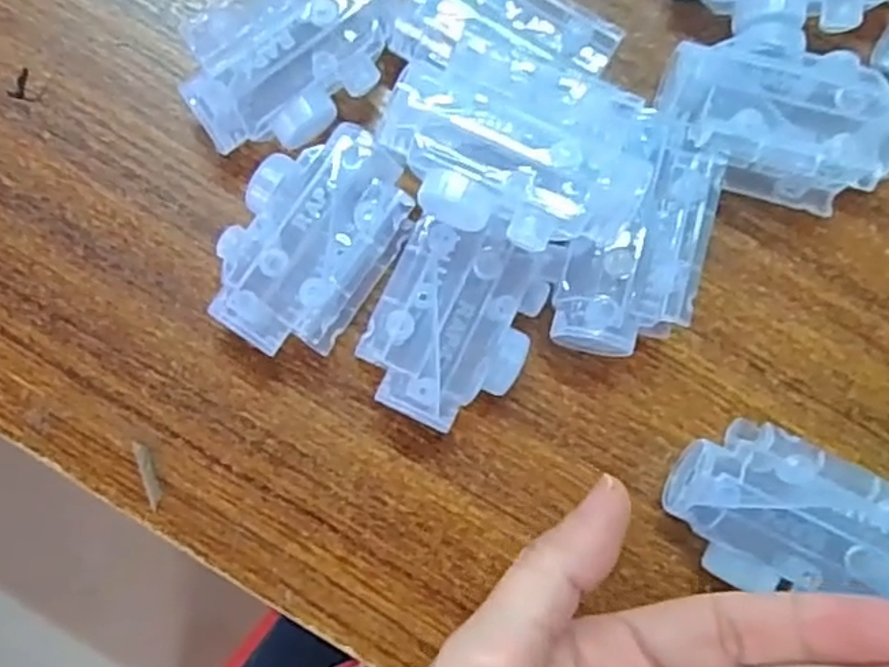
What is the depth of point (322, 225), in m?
0.222
